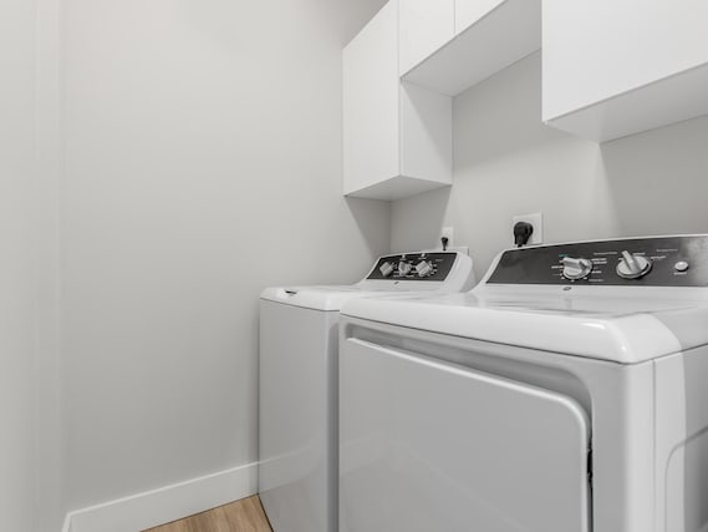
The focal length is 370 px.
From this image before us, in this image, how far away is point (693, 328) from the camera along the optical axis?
0.50 metres

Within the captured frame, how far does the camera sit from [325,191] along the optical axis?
178cm

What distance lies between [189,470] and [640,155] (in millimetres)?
1848

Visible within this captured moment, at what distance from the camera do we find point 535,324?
47 centimetres

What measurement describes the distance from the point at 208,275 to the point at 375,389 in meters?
1.00

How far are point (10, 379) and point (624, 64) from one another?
1377 millimetres

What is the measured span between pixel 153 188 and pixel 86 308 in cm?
48

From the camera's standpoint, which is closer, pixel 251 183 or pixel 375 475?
pixel 375 475

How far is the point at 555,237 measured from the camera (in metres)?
1.22

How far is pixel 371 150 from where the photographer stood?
1.62 m

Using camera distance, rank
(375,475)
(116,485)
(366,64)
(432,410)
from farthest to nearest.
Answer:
(366,64), (116,485), (375,475), (432,410)

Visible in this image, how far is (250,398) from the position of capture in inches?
61.8

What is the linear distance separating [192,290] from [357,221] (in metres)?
0.85

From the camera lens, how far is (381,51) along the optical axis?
5.14ft

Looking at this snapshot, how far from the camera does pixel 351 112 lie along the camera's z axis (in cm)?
177

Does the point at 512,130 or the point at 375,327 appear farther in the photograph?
the point at 512,130

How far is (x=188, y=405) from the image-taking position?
1442 mm

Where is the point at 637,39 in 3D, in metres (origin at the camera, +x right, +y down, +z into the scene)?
(0.59, -0.47, 0.77)

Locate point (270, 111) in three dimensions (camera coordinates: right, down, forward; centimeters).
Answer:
(-37, -69, 165)

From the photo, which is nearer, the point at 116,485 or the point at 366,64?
the point at 116,485

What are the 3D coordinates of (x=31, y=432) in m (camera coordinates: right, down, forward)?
(-0.75, 0.39, 0.85)

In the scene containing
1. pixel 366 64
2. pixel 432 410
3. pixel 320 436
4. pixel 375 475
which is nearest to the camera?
pixel 432 410

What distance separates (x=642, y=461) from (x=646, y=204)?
890mm
